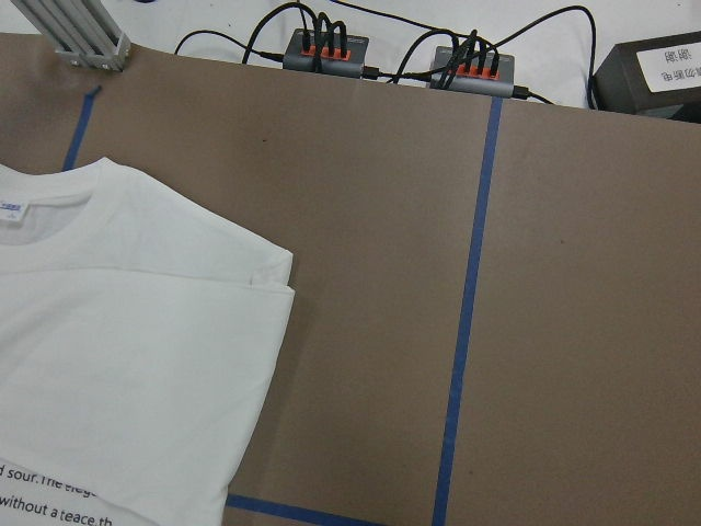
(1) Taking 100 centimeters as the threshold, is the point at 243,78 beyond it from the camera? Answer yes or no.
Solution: No
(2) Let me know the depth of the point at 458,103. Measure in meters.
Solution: It's 0.492 meters away.
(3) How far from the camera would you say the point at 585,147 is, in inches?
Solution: It's about 18.7 inches away.
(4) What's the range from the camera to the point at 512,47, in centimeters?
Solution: About 62.0 centimeters.
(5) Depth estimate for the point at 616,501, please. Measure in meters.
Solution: That's 0.404 meters.
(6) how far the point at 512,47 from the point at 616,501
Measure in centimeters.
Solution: It's about 50.3 centimeters.
